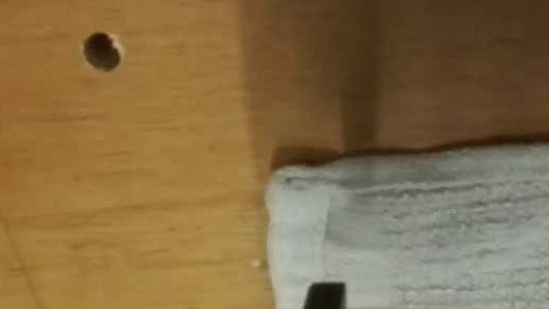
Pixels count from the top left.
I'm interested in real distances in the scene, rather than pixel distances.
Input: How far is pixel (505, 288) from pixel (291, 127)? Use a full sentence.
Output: The direct distance between pixel (505, 288) and pixel (291, 127) works out to 8 cm.
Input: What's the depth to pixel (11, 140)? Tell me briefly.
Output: The camera sees pixel (11, 140) at a depth of 23 cm.
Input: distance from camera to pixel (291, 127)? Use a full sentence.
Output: From where the picture was taken, pixel (291, 127) is about 21 cm away.
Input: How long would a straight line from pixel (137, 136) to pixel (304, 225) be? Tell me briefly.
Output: As the crow flies, pixel (137, 136) to pixel (304, 225) is 5 cm.
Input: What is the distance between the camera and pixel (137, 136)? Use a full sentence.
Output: In this image, the depth of pixel (137, 136) is roughly 22 cm.
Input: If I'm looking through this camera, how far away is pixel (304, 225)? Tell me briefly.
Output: The z-distance from the camera to pixel (304, 225) is 22 cm.
